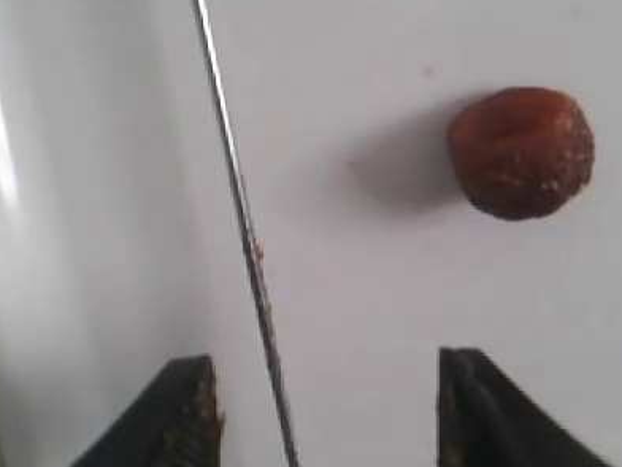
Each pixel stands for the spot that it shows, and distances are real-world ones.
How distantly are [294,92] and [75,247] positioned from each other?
5.3cm

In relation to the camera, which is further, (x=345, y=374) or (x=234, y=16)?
(x=345, y=374)

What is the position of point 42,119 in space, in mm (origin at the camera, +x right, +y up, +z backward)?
(-51, 21, -148)

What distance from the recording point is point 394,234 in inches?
6.08

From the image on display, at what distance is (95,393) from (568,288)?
9.9 centimetres

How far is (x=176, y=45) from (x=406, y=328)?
0.072m

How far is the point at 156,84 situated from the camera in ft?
0.478

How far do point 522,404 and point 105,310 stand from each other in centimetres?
9.1

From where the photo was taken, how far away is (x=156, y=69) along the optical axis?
14.5cm

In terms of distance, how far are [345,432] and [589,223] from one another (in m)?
0.066

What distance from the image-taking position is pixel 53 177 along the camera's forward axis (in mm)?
151

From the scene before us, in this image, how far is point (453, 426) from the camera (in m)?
0.107

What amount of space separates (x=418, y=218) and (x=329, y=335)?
30 mm

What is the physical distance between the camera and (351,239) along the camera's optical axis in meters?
0.155

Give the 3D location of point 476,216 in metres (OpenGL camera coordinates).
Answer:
(0.033, 0.003, -0.154)

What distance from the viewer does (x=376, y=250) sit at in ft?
0.510

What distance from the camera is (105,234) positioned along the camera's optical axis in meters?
0.154

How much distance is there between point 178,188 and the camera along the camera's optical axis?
151 millimetres

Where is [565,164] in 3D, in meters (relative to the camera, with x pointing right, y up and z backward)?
(0.043, 0.012, -0.133)
